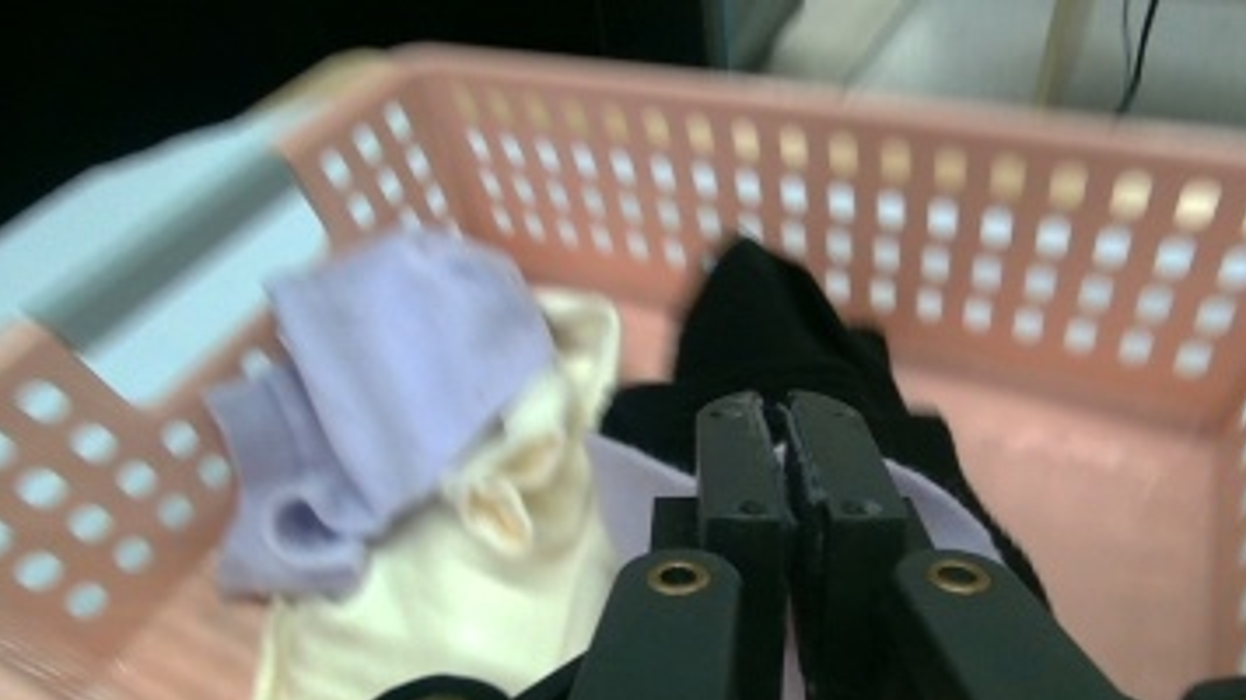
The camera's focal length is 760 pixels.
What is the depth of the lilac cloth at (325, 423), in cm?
22.5
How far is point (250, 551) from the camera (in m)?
0.207
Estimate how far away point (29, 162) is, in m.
0.886
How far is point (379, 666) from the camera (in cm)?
19.2
